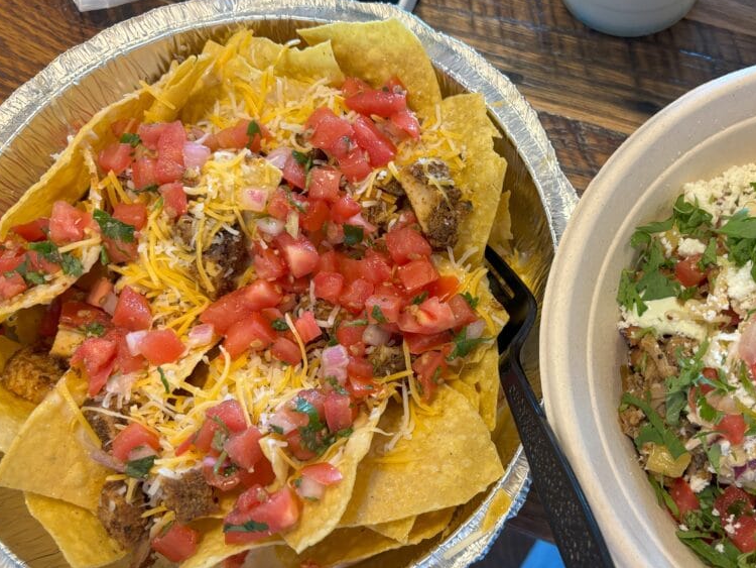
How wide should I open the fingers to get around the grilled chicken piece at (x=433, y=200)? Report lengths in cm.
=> It's about 2 centimeters across.
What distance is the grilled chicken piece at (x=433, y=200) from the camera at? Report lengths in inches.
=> Roughly 13 inches from the viewpoint.
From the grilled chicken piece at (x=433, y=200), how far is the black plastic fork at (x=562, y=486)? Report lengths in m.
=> Around 0.12 meters.
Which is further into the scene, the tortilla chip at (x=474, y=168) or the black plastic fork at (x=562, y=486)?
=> The tortilla chip is more distant.
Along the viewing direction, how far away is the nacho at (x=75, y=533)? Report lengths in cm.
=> About 33 centimeters from the camera.
